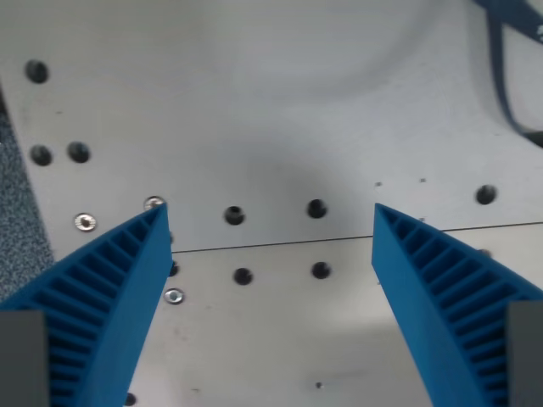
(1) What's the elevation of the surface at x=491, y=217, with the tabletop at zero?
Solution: 0.0 inches.
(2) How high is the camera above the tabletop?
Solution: 15.6 inches.
